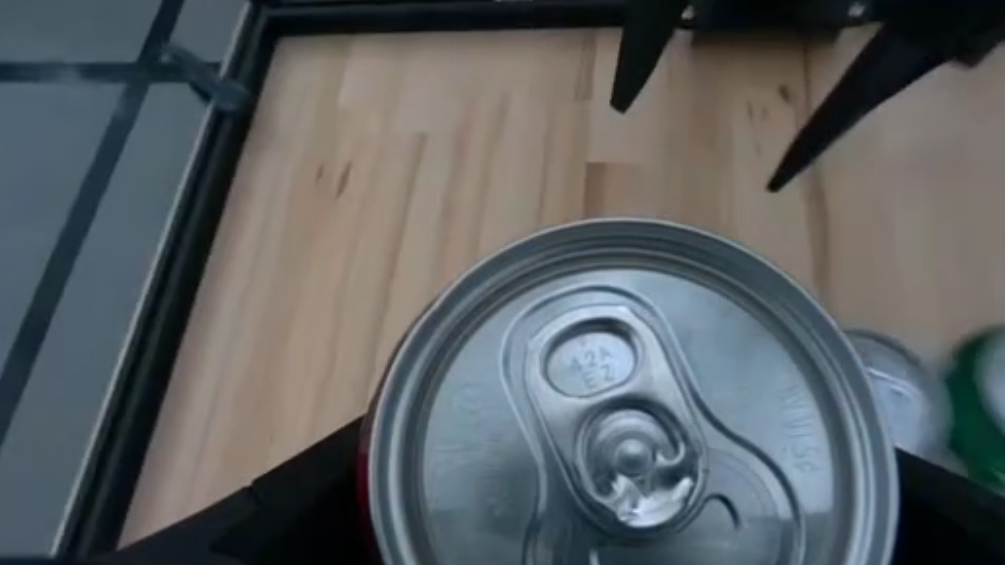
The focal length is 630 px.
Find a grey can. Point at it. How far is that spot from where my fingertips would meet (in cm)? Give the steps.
Where the fingertips would meet: pixel (595, 442), depth: about 11.0 cm
Grey can: pixel (633, 501), depth: about 6.7 cm
Ahead = object depth - fingertip depth = 6.7 - 11.0 = -4.3 cm
Right of the fingertips: about 0.0 cm
Down from the fingertips: about -0.1 cm
Distance = sqrt(ahead^2 + right^2 + down^2) = sqrt((-4.3)^2 + 0.0^2 + (-0.1)^2) = 4.3 cm
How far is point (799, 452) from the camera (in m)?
0.069
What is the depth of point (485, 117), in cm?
43.5
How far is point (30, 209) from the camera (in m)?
1.497
